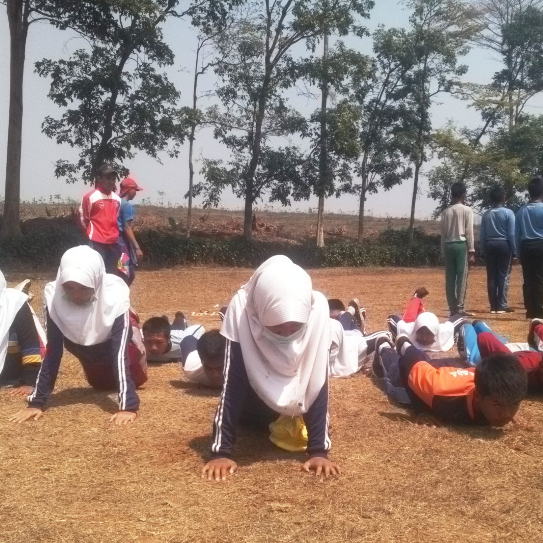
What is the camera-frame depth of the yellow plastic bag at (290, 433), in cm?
412.1
